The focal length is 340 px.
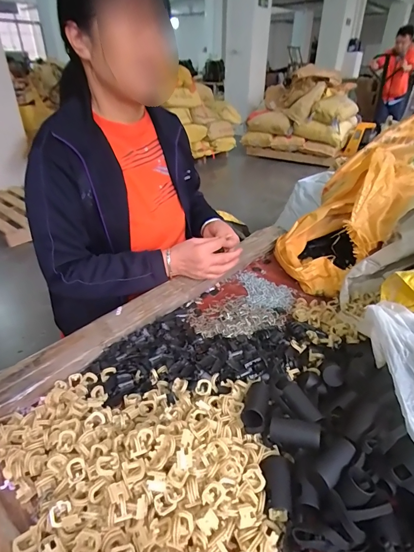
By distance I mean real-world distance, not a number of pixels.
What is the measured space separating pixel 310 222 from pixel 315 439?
55.7cm

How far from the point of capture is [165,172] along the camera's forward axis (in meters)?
0.769

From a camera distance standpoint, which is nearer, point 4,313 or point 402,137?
point 402,137

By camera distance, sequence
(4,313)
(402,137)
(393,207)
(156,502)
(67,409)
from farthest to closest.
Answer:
(4,313) > (402,137) > (393,207) > (67,409) > (156,502)

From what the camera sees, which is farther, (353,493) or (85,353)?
(85,353)

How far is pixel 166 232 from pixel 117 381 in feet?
1.221

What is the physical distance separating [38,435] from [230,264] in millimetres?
443

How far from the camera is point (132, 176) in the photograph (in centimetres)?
69.7

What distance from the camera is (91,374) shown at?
542mm

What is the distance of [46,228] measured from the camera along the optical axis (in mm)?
658

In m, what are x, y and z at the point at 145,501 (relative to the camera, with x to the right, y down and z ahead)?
(-0.066, 0.242, 0.363)

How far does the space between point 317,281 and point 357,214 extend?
6.83 inches

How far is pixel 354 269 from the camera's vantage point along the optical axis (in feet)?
2.241

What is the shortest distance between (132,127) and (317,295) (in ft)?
1.743

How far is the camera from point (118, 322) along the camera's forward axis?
627mm

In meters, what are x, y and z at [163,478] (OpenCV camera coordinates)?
(-0.048, 0.226, 0.378)

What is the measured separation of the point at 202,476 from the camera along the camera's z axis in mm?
392

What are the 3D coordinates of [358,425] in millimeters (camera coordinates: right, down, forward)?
(194, 191, 435)

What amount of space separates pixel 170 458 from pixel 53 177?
1.648 ft

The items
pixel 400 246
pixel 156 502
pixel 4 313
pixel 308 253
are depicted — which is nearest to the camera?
pixel 156 502

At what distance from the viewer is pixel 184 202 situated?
0.834 meters

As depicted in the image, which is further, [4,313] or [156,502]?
[4,313]

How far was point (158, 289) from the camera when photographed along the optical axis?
2.344ft
